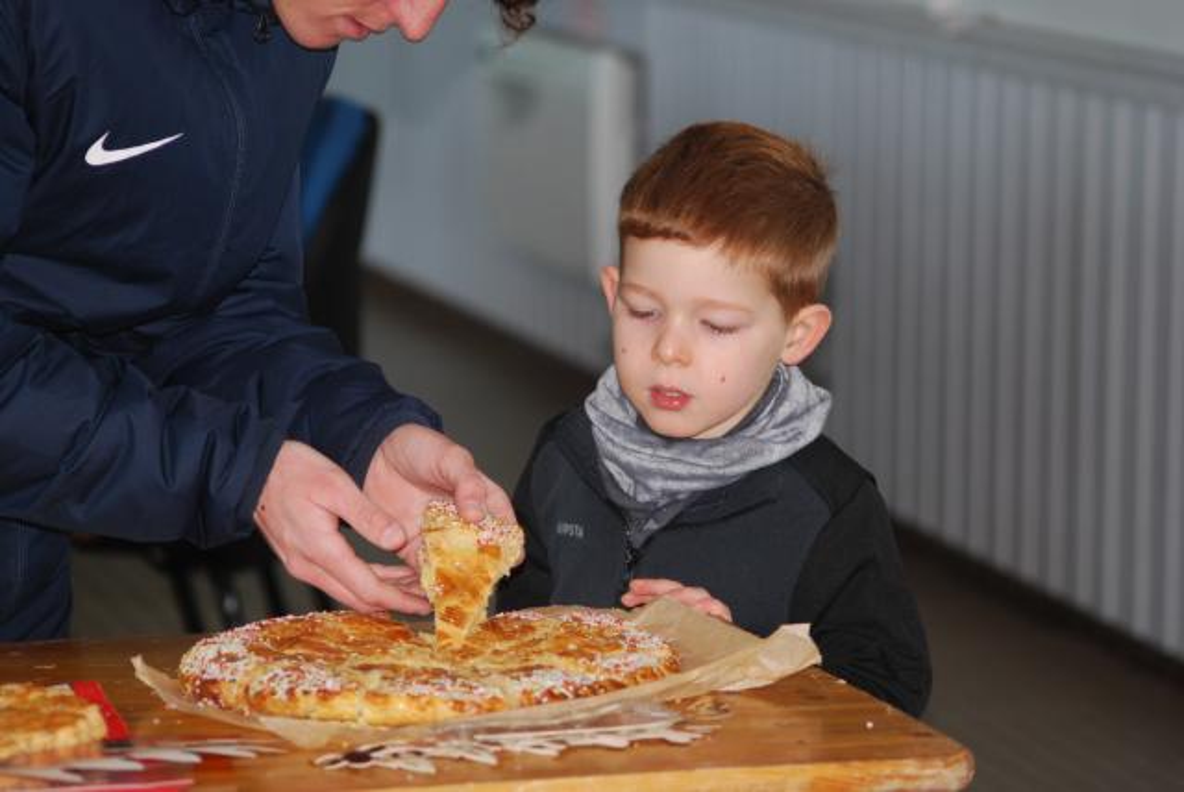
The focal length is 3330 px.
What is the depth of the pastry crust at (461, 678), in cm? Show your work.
Edges: (178, 672), (681, 665)
Physical size ≈ 27.5 cm
Size in pixels = √((681 - 178)² + (672 - 665)²) = 503 px
Depth = focal length × physical size / size in pixels = 3330 × 27.5 / 503 = 182.1 cm
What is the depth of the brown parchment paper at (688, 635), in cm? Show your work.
Edges: (165, 704), (811, 635)
Physical size ≈ 35.7 cm
Size in pixels = √((811 - 165)² + (704 - 635)²) = 650 px
Depth = focal length × physical size / size in pixels = 3330 × 35.7 / 650 = 182.9 cm
